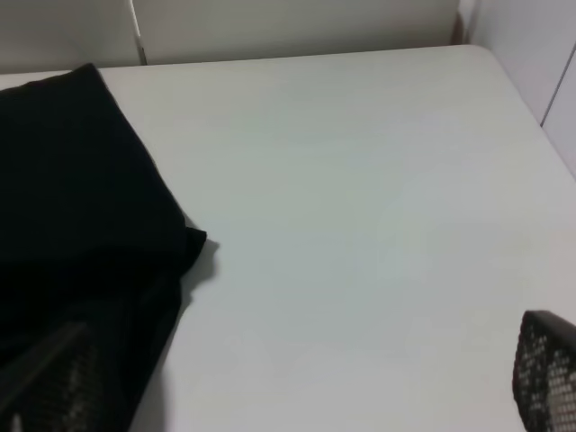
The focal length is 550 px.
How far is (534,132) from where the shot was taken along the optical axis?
57.5 centimetres

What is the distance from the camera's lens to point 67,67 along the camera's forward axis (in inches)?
27.61

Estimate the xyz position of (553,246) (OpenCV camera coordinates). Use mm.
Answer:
(222, 25, 466)

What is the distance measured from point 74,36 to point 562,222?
58.0 centimetres

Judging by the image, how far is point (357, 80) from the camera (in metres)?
0.653

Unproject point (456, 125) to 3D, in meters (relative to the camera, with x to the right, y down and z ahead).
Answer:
(0.178, -0.097, 0.587)

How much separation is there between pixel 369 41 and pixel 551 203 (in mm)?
339

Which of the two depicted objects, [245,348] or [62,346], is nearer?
[62,346]

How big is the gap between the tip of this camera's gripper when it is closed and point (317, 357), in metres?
0.284

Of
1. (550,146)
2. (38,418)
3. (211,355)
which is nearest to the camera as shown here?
(38,418)

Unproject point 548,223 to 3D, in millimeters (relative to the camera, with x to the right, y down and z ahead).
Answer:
(226, 6, 485)

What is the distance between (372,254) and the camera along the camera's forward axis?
46.3 centimetres

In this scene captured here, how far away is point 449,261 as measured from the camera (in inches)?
17.93

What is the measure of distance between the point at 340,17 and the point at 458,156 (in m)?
0.261

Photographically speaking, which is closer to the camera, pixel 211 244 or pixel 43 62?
pixel 211 244

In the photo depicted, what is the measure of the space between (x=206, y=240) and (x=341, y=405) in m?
0.186

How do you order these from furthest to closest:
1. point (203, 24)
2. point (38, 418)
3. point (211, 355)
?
point (203, 24) > point (211, 355) > point (38, 418)

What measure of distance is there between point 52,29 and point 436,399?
595 mm

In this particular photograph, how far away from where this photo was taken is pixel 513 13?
2.083 feet

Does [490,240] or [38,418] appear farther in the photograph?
[490,240]

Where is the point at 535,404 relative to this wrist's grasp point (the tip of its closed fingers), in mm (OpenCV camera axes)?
(51, 11, 0)

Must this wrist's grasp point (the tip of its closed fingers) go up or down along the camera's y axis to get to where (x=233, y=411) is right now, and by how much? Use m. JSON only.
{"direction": "down", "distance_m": 0.100}

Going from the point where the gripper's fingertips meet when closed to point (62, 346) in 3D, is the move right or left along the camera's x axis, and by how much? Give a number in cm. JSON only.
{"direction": "left", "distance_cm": 4.7}

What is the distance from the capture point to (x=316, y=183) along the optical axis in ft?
1.737

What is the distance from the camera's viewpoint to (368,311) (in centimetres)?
42.2

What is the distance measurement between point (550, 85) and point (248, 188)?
13.05 inches

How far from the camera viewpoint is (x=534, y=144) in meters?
0.563
